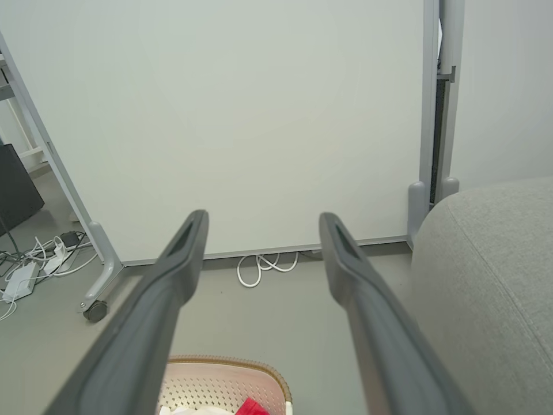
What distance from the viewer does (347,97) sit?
0.648 meters

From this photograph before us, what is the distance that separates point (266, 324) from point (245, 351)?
3.50 inches

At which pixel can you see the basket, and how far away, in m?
[228, 363], 0.473 m

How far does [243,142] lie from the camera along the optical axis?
71.8 cm

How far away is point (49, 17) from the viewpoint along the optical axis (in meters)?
0.604

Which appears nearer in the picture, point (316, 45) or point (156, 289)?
point (156, 289)

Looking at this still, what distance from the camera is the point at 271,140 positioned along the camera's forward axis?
710mm

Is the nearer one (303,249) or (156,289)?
(156,289)

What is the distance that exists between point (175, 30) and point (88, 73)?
0.254 metres

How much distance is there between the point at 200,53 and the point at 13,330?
1045 millimetres

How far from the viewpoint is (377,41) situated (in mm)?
589

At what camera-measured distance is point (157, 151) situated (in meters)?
0.747

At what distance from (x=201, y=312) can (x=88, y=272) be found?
1.998 ft

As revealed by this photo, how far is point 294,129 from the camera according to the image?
0.693m

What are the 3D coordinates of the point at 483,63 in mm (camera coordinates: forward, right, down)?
(593, 441, -307)

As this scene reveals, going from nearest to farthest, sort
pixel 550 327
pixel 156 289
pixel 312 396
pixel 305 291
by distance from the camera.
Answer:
pixel 156 289 → pixel 550 327 → pixel 312 396 → pixel 305 291

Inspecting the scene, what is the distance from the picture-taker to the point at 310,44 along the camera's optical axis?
601 millimetres

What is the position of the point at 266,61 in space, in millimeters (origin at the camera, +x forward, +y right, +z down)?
(624, -23, -326)

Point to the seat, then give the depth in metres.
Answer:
[533,276], 0.281 metres
